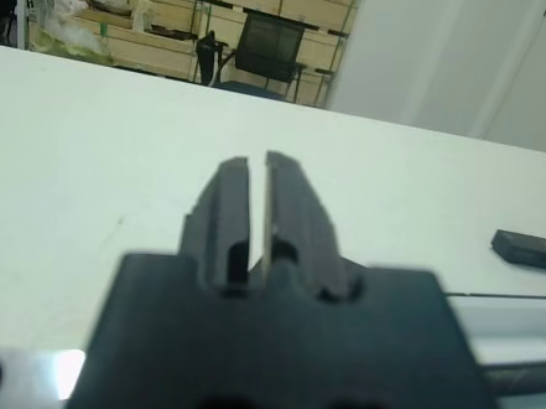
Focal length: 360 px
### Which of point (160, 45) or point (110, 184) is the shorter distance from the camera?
Point (110, 184) is the nearer one.

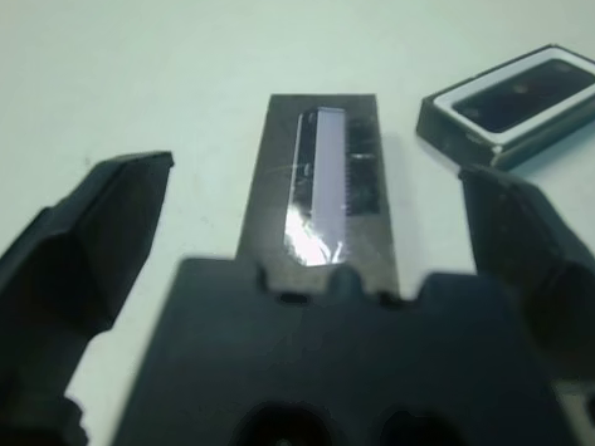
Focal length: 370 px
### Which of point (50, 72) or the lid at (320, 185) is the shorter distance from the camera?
The lid at (320, 185) is the nearer one.

